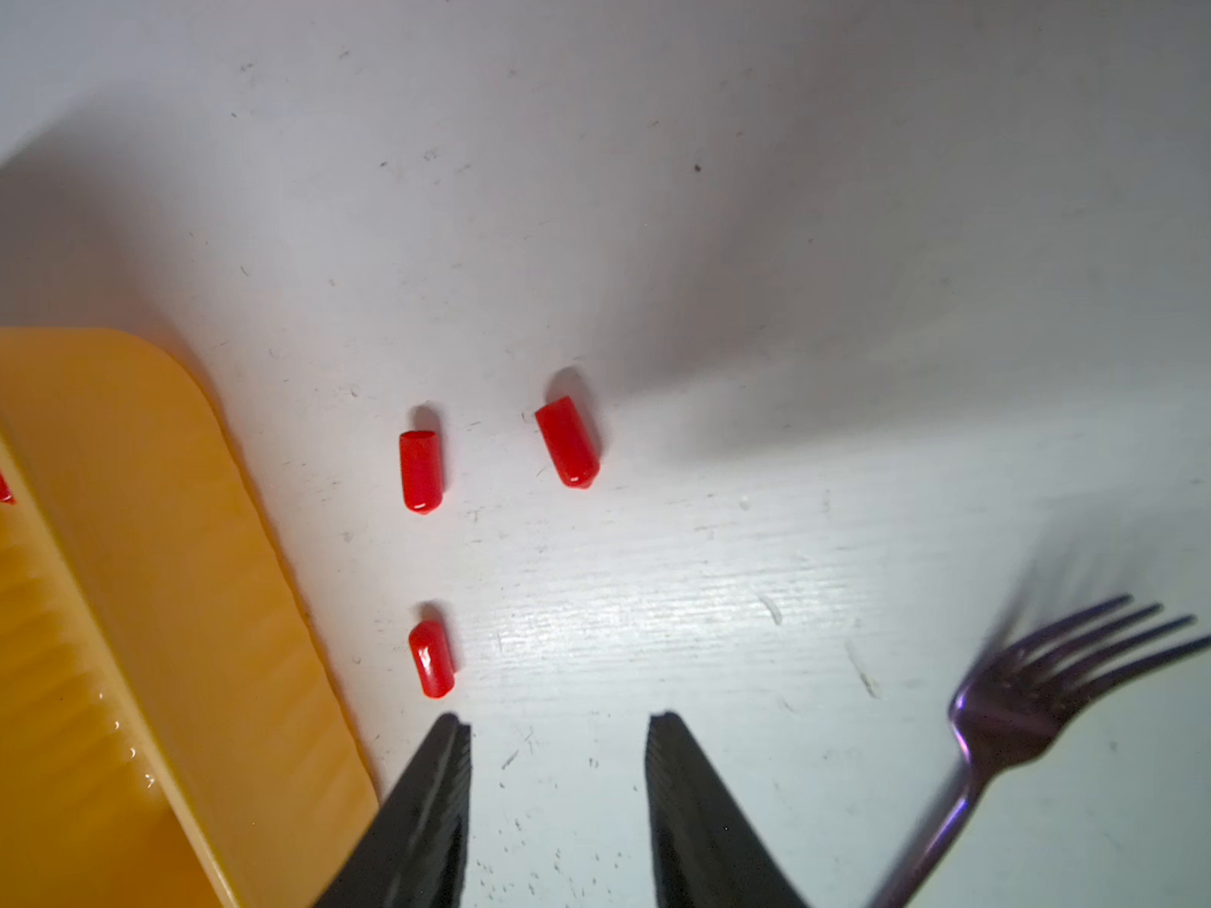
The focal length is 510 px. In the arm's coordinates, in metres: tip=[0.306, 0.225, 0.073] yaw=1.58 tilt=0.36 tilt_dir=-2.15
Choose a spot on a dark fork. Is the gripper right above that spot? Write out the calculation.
Dark fork: at (1029, 690)
Going straight down, the gripper lands at: (617, 572)
Gap right in the picture: about 0.104 m
Gap up in the picture: about -0.013 m
Picture right, in the arm's axes = (cos(yaw), sin(yaw)) = (cos(1.58), sin(1.58)) = (-0.009, 1.000)
Picture up, in the arm's axes = (-sin(yaw), cos(yaw)) = (-1.000, -0.009)
Move = gap right * picture right + gap up * picture up = 0.104 * (-0.009, 1.000) + (-0.013) * (-1.000, -0.009) = (0.012, 0.104) m
New position = tip + move = (0.306, 0.225) + (0.012, 0.104) = (0.318, 0.329) m
Length of the move = sqrt(0.012^2 + 0.104^2) = 0.105 m
Lined up (within 0.02 m)? 0.105 >= 0.02, so no
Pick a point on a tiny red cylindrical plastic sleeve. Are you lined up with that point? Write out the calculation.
Tiny red cylindrical plastic sleeve: at (568, 440)
Going straight down, the gripper lands at: (617, 572)
Gap right in the picture: about -0.015 m
Gap up in the picture: about 0.039 m
Picture right, in the arm's axes = (cos(yaw), sin(yaw)) = (cos(1.58), sin(1.58)) = (-0.009, 1.000)
Picture up, in the arm's axes = (-sin(yaw), cos(yaw)) = (-1.000, -0.009)
Move = gap right * picture right + gap up * picture up = -0.015 * (-0.009, 1.000) + 0.039 * (-1.000, -0.009) = (-0.039, -0.015) m
New position = tip + move = (0.306, 0.225) + (-0.039, -0.015) = (0.267, 0.210) m
Length of the move = sqrt((-0.039)^2 + (-0.015)^2) = 0.042 m
Lined up (within 0.02 m)? 0.042 >= 0.02, so no
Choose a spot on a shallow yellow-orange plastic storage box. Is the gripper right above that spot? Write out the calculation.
Shallow yellow-orange plastic storage box: at (76, 677)
Going straight down, the gripper lands at: (617, 572)
Gap right in the picture: about -0.245 m
Gap up in the picture: about -0.084 m
Picture right, in the arm's axes = (cos(yaw), sin(yaw)) = (cos(1.58), sin(1.58)) = (-0.009, 1.000)
Picture up, in the arm's axes = (-sin(yaw), cos(yaw)) = (-1.000, -0.009)
Move = gap right * picture right + gap up * picture up = -0.245 * (-0.009, 1.000) + (-0.084) * (-1.000, -0.009) = (0.086, -0.244) m
New position = tip + move = (0.306, 0.225) + (0.086, -0.244) = (0.392, -0.019) m
Length of the move = sqrt(0.086^2 + (-0.244)^2) = 0.259 m
Lined up (within 0.02 m)? 0.259 >= 0.02, so no
